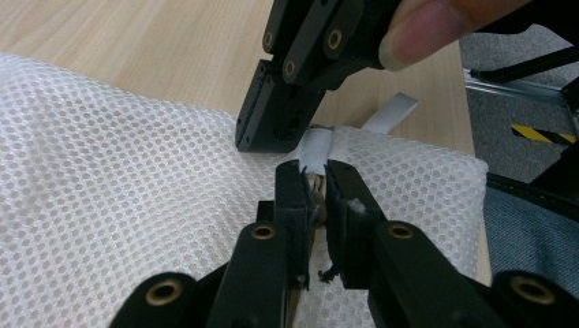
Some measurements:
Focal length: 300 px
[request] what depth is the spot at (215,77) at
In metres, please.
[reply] roughly 0.163 metres
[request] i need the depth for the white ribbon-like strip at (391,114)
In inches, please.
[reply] roughly 5.5 inches
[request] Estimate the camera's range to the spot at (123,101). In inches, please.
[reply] roughly 5.5 inches
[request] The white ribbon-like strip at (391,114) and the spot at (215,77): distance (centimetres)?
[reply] roughly 9.5 centimetres
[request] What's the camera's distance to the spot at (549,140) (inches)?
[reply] roughly 41.8 inches
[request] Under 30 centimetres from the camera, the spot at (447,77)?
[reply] yes
